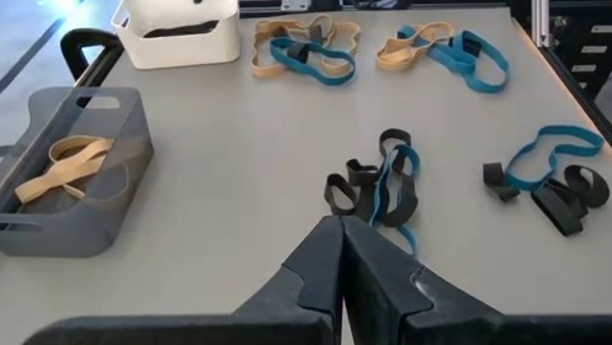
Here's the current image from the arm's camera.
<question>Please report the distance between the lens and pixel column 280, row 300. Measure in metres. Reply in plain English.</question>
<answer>About 0.063 m from the camera.</answer>
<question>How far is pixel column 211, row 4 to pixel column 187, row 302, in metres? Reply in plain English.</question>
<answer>About 0.545 m apart.</answer>
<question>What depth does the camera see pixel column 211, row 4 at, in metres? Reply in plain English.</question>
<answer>Roughly 0.707 m from the viewpoint.</answer>
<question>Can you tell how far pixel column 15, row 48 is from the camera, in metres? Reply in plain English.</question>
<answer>It's about 2.456 m away.</answer>
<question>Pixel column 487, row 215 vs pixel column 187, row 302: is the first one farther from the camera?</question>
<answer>Yes.</answer>
